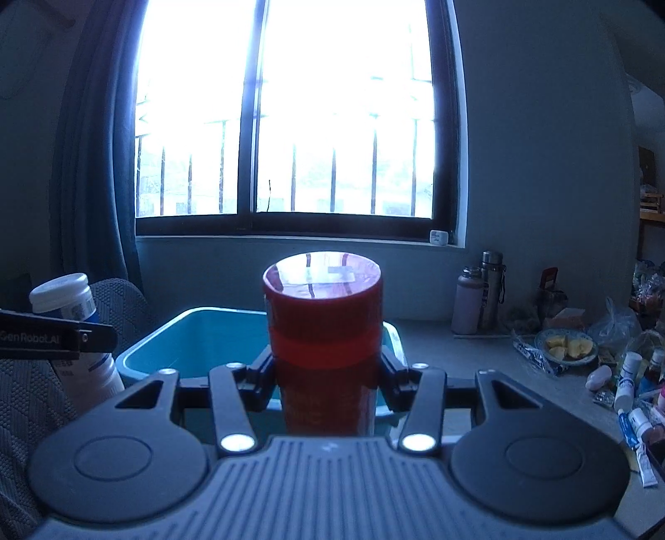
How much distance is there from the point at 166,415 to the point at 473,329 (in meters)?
0.904

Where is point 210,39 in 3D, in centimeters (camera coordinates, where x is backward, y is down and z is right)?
(-94.0, -103.1, -52.4)

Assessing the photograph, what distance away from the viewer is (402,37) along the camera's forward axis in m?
0.914

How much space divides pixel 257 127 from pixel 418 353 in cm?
93.8

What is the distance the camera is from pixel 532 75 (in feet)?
2.378

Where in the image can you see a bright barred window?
(299, 125)

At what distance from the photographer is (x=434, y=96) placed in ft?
3.028

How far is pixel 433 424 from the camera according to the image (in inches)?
2.47

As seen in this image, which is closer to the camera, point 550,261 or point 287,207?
point 550,261

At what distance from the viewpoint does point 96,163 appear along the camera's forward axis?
0.777 m

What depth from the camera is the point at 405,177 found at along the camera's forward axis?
3.457 feet

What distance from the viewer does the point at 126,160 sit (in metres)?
0.863

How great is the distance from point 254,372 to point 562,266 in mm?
1111

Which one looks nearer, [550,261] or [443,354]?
[443,354]

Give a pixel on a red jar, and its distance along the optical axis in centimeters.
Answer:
(323, 332), 9.4 centimeters

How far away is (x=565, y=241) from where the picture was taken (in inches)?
32.80

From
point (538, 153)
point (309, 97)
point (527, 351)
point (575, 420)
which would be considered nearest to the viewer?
point (575, 420)

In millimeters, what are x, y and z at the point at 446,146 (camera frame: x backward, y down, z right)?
(-959, -471, 395)

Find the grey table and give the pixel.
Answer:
(478, 357)

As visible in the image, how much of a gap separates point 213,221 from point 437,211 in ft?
2.648
